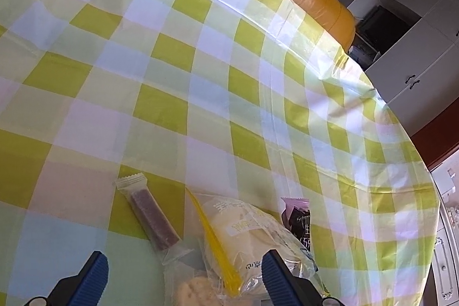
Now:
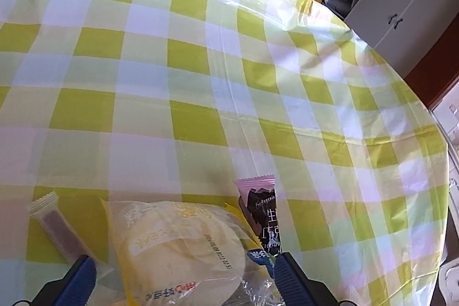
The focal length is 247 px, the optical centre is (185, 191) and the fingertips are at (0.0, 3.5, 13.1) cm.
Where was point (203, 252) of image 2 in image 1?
[275, 243]
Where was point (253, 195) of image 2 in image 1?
[296, 211]
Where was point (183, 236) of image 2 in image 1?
[264, 227]
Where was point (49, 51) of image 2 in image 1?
[130, 45]
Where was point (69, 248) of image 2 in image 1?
[158, 225]
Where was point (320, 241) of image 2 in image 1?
[329, 262]
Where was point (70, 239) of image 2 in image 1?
[159, 218]
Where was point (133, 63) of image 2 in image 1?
[201, 79]
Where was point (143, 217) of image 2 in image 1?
[234, 208]
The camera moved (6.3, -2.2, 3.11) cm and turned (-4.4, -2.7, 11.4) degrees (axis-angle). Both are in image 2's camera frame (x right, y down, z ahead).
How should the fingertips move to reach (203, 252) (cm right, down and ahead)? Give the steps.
In image 1: (275, 243)
Lens distortion: too large to triangulate
Estimated depth ≈ 11.9 cm
Right of the camera = (x − centre x) × depth / focal length = (203 − 185) × 11.9 / 247 = 0.9 cm
Down from the camera = (y − centre y) × depth / focal length = (252 − 191) × 11.9 / 247 = 2.9 cm
Offset = (right, down, depth) − fingertips = (0.9, 2.9, 11.9) − (0.0, 3.5, 13.1) = (0.9, -0.6, -1.2) cm
Between the fingers? yes
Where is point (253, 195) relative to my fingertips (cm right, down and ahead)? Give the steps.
In image 1: (296, 211)
Lens distortion: too large to triangulate
Estimated depth ≈ 17.8 cm
Right of the camera = (x − centre x) × depth / focal length = (253 − 185) × 17.8 / 247 = 4.9 cm
Down from the camera = (y − centre y) × depth / focal length = (195 − 191) × 17.8 / 247 = 0.3 cm
Offset = (right, down, depth) − fingertips = (4.9, 0.3, 17.8) − (0.0, 3.5, 13.1) = (4.9, -3.2, 4.7) cm
Between the fingers? no
